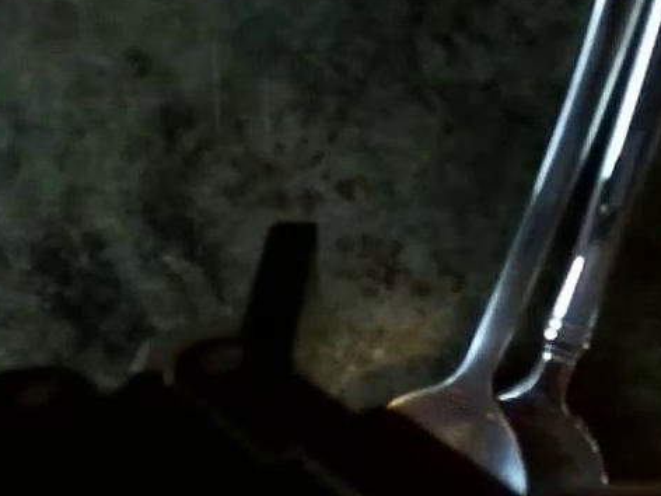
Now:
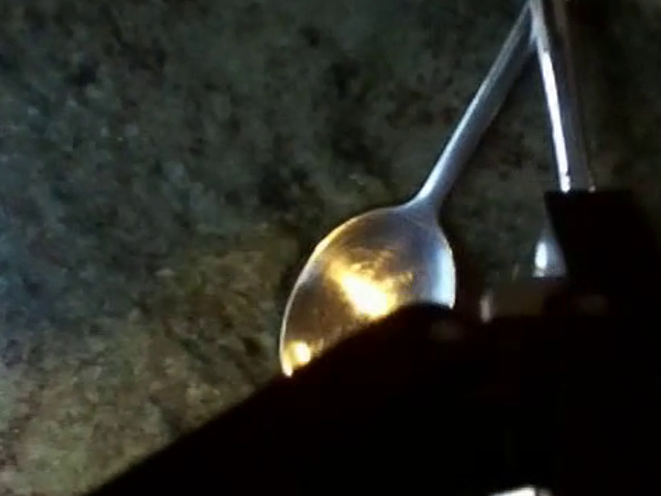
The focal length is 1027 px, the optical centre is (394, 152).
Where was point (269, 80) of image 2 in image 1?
[70, 110]
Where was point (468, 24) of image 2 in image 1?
[356, 90]
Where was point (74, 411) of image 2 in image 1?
out of view
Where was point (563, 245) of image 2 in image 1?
on the gripper
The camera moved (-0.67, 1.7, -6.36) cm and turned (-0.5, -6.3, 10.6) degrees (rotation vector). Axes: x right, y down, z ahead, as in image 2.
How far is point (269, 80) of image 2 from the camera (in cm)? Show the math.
Same point in image 1: (70, 110)
Lens distortion: small
Without the rotation = (70, 110) rotated by (0.5, 6.3, -10.6) degrees = (187, 151)
Disparity in x = 187 - 269 = -82 px
Pixels from centre = 187 - 394 = -207 px
Depth = (focal length * move right - pixels from centre * move ahead) / disparity = (1027 * (-0.67) - (-207) * (-6.36)) / (-82) = (-688.09 - 1316.52) / (-82) = -2004.61 / (-82) = 24.4 cm
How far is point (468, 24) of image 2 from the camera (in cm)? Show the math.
Same point in image 1: (356, 90)
Lens distortion: small
Without the rotation = (356, 90) rotated by (0.5, 6.3, -10.6) degrees = (457, 79)
Disparity in y = 79 - 24 = 55 px
Pixels from centre = 79 - 152 = -73 px
Depth = (focal length * move down - pixels from centre * move ahead) / disparity = (1027 * 1.7 - (-73) * (-6.36)) / 55 = (1745.9 - 464.28) / 55 = 1281.62 / 55 = 23.3 cm
